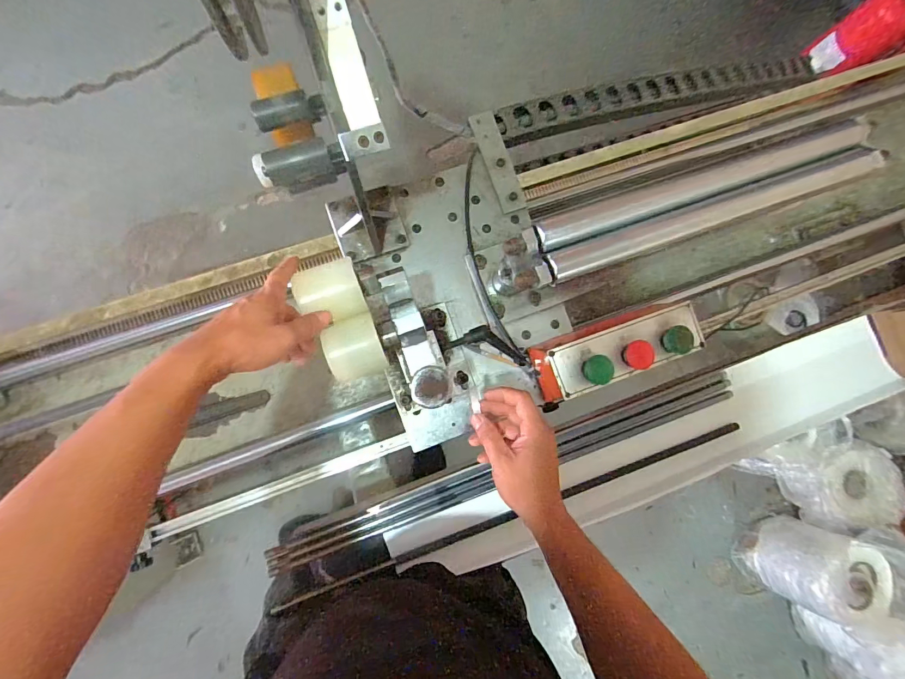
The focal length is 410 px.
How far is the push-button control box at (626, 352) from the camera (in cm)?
59.2
